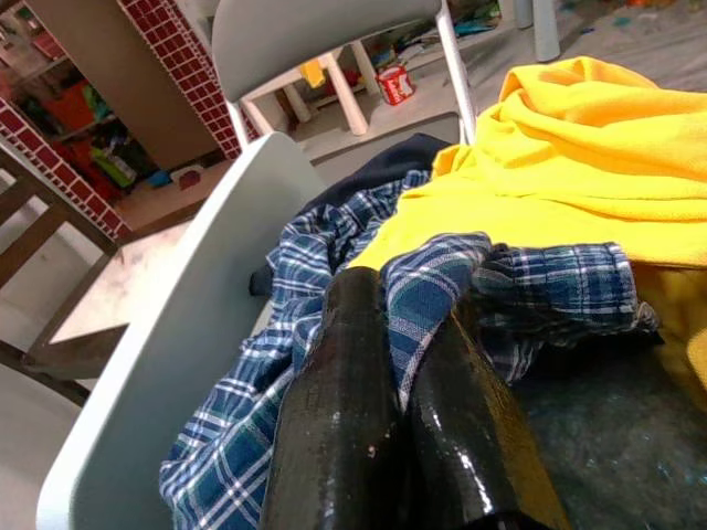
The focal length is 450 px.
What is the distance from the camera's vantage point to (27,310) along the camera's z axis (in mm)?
998

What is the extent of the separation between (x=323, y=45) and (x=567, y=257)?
789 millimetres

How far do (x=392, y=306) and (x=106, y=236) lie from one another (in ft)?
3.919

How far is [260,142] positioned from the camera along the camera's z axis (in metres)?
0.449

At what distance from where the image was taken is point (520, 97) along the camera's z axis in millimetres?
254

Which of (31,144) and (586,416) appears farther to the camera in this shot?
(31,144)

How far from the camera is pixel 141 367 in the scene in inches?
10.49

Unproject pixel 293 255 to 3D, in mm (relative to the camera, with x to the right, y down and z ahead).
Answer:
(-41, -6, 292)

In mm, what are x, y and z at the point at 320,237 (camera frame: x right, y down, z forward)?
(-24, -18, 305)

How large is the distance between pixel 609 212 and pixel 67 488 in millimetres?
282

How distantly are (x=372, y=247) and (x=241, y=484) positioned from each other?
0.141 meters

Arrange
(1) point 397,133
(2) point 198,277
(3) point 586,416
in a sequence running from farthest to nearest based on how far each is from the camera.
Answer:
(1) point 397,133
(2) point 198,277
(3) point 586,416

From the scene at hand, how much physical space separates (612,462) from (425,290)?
0.395 feet

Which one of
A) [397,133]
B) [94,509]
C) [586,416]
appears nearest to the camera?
[586,416]

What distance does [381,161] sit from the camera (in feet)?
1.207

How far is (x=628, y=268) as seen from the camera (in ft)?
0.374

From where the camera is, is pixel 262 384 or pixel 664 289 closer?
pixel 664 289

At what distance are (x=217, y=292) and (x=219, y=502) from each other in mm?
187

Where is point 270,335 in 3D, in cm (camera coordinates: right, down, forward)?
(-5.0, 4.0, 25.8)

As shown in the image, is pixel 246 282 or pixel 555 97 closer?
pixel 555 97

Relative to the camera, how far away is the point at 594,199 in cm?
19.0

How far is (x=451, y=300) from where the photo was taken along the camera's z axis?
0.075m

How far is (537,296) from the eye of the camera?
115 millimetres
